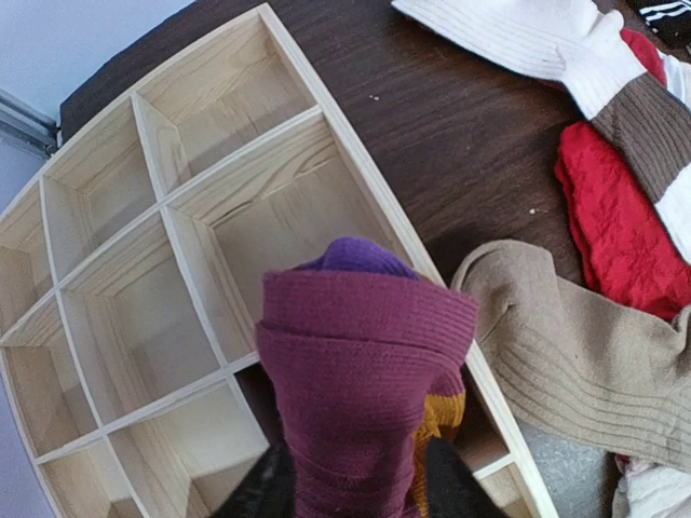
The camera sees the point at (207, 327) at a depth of 142 mm.
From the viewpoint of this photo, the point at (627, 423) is 140 mm away.
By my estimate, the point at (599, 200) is 166 mm from the camera.
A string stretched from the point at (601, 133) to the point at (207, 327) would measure 227 mm.
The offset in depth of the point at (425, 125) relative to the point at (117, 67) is -44 mm.
